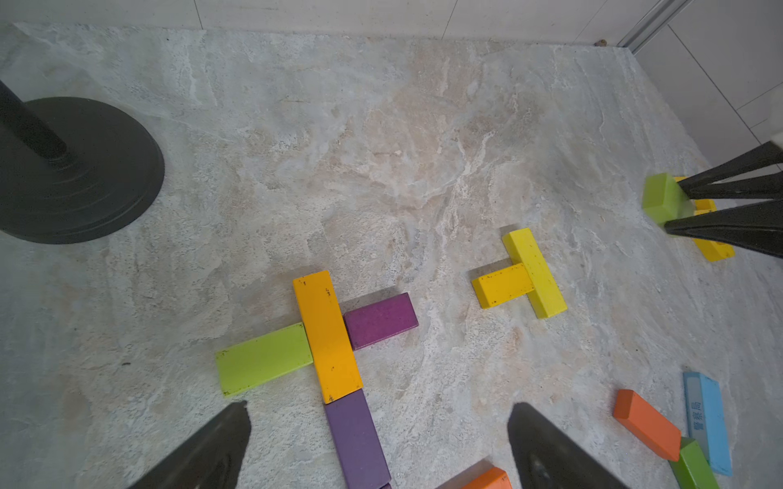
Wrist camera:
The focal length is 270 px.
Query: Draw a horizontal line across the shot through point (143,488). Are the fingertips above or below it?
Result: Above
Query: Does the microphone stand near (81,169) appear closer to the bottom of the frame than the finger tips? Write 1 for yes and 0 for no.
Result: 0
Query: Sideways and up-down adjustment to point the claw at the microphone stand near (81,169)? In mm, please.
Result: Left by 217mm, up by 52mm
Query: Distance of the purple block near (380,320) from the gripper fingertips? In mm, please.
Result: Approximately 125mm
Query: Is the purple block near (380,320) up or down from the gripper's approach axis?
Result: Down
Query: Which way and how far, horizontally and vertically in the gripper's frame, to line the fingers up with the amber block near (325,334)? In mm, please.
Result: Left by 41mm, down by 54mm
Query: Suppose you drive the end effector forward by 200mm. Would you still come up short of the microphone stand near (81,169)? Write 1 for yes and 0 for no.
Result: 0
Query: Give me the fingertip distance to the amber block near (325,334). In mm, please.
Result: Approximately 117mm
